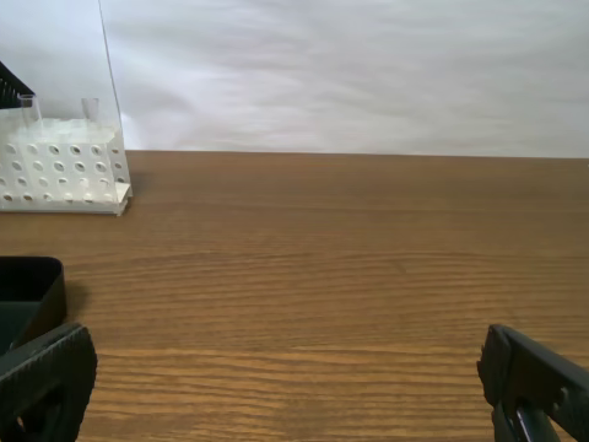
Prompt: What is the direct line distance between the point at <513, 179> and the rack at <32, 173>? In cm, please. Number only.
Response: 61.6

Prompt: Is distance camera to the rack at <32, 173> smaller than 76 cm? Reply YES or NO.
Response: YES

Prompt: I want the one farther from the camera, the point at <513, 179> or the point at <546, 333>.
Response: point at <513, 179>

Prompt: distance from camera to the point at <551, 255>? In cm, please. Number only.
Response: 42.8

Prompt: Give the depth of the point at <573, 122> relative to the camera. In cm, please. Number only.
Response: 62.1

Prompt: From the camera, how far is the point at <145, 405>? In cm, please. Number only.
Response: 26.0

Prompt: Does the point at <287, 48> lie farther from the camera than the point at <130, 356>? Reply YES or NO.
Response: YES

